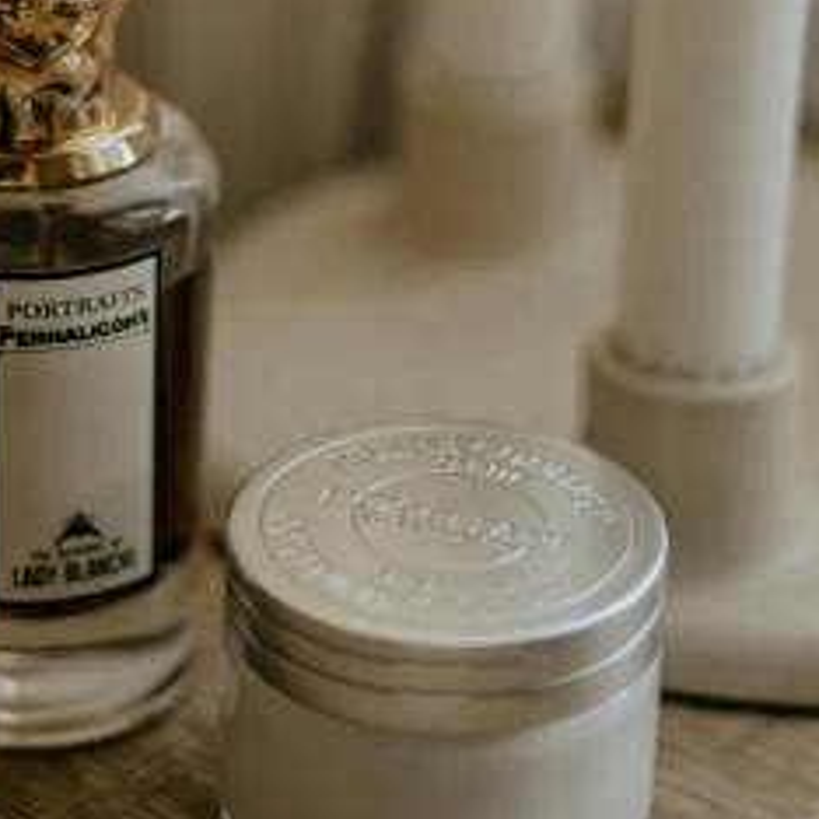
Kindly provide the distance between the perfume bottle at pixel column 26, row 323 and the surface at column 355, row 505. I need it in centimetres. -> 5.6cm
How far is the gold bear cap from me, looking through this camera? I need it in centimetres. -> 66.9cm
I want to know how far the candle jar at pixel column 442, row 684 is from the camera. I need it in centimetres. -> 65.0cm
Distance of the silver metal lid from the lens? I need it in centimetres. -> 66.6cm
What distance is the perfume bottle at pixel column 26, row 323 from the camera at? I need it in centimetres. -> 68.6cm
